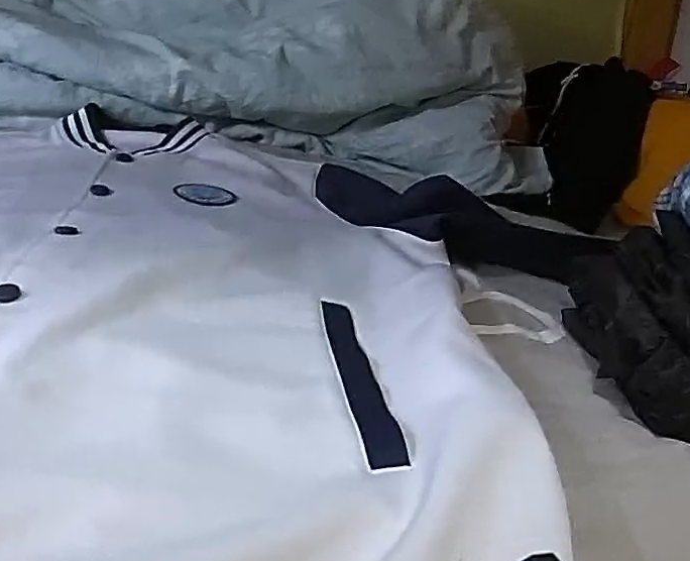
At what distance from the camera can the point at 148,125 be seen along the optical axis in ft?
2.523

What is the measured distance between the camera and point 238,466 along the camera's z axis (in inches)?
9.12

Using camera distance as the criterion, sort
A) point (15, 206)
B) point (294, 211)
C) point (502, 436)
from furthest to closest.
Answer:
point (294, 211)
point (15, 206)
point (502, 436)

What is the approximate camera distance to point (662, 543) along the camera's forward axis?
0.788ft

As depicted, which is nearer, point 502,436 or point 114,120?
point 502,436

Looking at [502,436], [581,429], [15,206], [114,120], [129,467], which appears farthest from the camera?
[114,120]

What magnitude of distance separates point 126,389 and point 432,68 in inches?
25.82

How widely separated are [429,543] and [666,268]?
27.3 cm

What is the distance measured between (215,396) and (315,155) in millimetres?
590

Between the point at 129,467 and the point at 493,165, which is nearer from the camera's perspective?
the point at 129,467

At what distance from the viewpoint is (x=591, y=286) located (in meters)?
0.404

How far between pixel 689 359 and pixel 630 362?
0.118 feet

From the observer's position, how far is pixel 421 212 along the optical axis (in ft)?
2.021

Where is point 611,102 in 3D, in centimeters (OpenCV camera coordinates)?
(45.4, -31.0, 95.0)

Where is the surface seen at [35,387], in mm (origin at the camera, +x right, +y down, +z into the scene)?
(-138, 46, 249)

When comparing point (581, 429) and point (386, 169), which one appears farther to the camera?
point (386, 169)

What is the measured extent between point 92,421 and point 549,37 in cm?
125.4

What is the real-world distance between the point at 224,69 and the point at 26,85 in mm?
256

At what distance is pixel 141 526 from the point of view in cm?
18.9

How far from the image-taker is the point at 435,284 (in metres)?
0.406

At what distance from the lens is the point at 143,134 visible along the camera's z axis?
70.7cm

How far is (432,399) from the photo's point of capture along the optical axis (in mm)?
288

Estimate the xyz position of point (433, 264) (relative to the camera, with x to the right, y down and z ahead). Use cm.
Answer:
(6.4, -1.2, 44.6)
